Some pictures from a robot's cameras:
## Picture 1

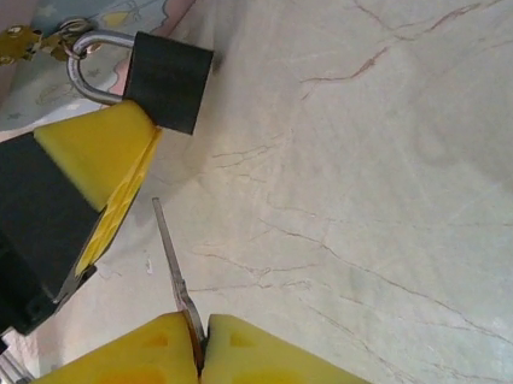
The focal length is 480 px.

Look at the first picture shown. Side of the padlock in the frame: left.
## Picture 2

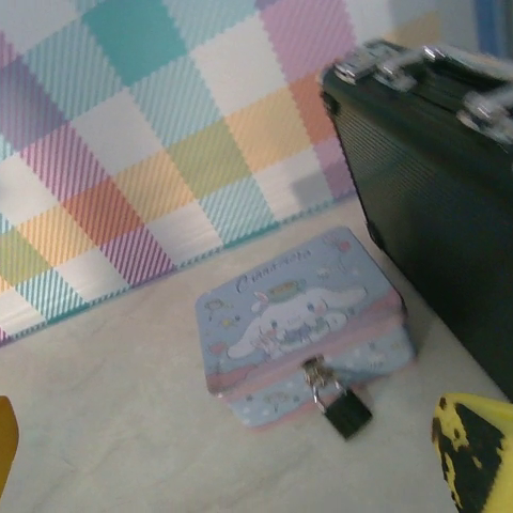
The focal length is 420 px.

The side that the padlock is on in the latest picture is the right.
